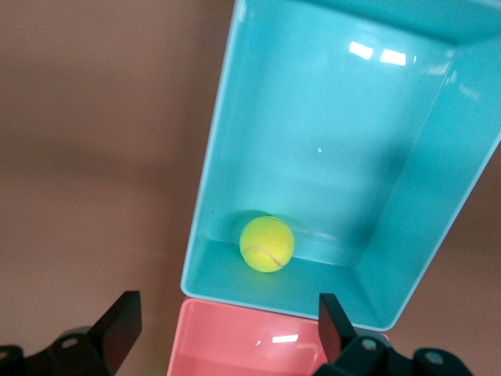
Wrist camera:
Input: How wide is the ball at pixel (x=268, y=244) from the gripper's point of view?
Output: 6.4 centimetres.
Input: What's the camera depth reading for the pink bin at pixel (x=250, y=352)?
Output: 48.6 centimetres.
